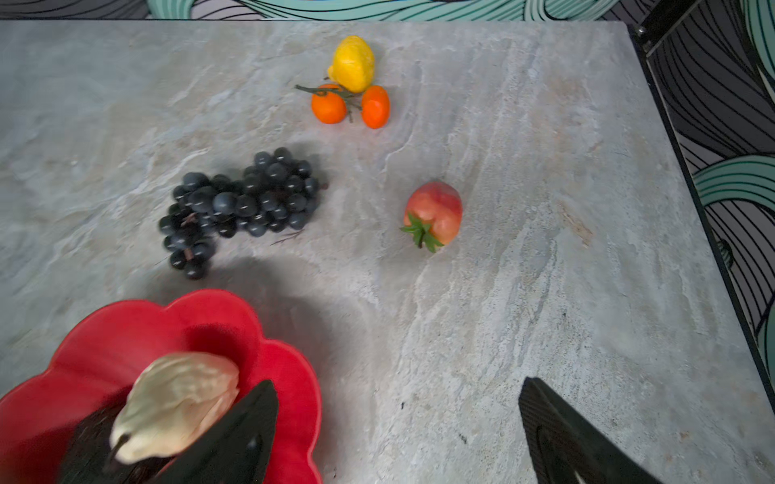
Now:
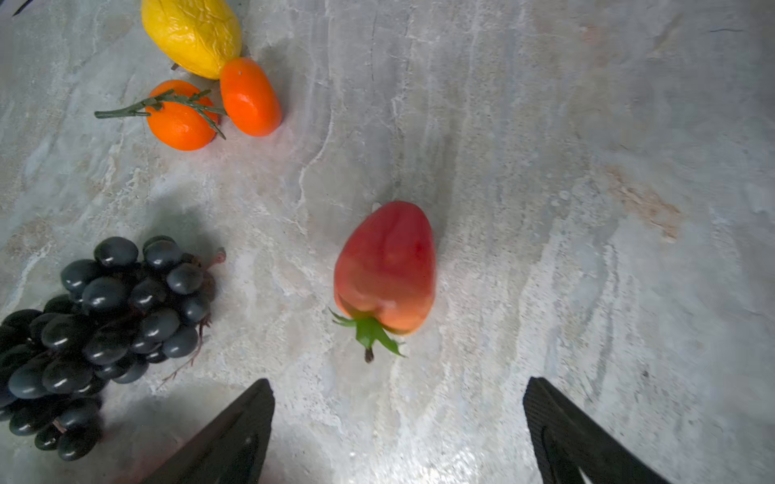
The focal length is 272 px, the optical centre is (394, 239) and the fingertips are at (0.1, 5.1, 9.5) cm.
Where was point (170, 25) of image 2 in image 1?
[351, 59]
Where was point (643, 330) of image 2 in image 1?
[566, 289]
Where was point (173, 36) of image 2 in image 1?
[350, 64]
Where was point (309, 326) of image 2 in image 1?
[371, 240]
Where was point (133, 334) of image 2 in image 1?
[282, 201]
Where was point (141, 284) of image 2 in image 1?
[294, 176]
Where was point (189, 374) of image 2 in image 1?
[282, 250]
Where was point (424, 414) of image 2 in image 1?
[432, 308]
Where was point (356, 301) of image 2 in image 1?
[422, 214]
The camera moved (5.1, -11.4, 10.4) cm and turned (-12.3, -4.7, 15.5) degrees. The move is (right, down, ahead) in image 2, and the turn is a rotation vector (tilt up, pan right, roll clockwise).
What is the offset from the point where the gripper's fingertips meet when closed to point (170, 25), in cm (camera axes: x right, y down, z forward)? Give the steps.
In image 1: (351, 59)
Lens distortion: small
Corrected for the turn = (351, 59) rotated by (12.3, 4.7, -15.5) degrees = (305, -15)
Shift in x = 305 − 170 = 135 px
Pixels from centre = 305 − 394 = -89 px
Depth = (focal length × move right − pixels from centre × move ahead) / shift = (272 × 5.1 − (-89) × 10.4) / 135 = (1387.2 − (-925.6)) / 135 = 2312.8 / 135 = 17.1 cm
Right of the camera ≈ -14.2 cm
Down from the camera ≈ -12.6 cm
Offset = (right, down, depth) − fingertips = (-14.2, -12.6, 17.1) − (0.1, 5.1, 9.5) = (-14.3, -17.7, 7.6) cm
Between the fingers? no
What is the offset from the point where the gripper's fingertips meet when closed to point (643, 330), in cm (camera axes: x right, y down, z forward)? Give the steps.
In image 1: (566, 289)
Lens distortion: small
Corrected for the turn = (566, 289) rotated by (12.3, 4.7, -15.5) degrees = (599, 178)
Shift in y = 178 − 330 = -152 px
Pixels from centre = 178 − 239 = -61 px
Depth = (focal length × move down − pixels from centre × move ahead) / shift = (272 × (-11.4) − (-61) × 10.4) / (-152) = (-3100.8 − (-634.4)) / (-152) = -2466.4 / (-152) = 16.2 cm
Right of the camera ≈ 14.8 cm
Down from the camera ≈ 5.1 cm
Offset = (right, down, depth) − fingertips = (14.8, 5.1, 16.2) − (0.1, 5.1, 9.5) = (14.7, 0.0, 6.7) cm
Between the fingers? no
